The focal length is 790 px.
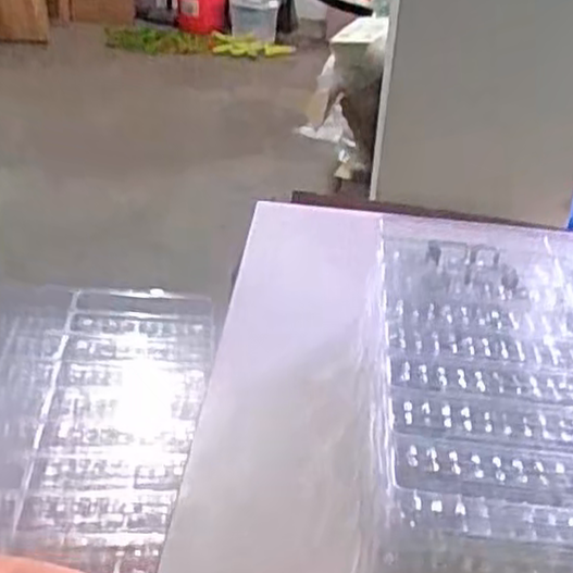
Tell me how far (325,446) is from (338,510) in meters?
0.081

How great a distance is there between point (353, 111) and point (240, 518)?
2.193 m

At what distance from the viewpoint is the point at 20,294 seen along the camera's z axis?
3.372 feet

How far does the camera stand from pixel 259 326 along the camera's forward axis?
91.7cm

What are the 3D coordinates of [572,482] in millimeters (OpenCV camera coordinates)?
(191, 131, 507)

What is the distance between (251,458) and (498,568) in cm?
24.1

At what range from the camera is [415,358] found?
62.8 cm

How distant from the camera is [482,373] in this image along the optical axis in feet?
2.022

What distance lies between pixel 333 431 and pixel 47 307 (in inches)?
18.91

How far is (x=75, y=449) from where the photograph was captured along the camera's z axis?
2.683 feet

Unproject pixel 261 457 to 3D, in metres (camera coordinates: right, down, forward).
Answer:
(-0.020, 0.143, 0.653)

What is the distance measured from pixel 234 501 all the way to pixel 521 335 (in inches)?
11.28

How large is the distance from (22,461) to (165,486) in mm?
136

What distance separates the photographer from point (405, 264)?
78.7 centimetres

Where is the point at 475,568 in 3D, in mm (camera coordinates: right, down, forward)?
(119, 178, 477)

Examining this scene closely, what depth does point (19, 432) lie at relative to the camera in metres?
0.788

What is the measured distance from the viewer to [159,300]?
3.291 feet

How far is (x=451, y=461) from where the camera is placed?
0.513m
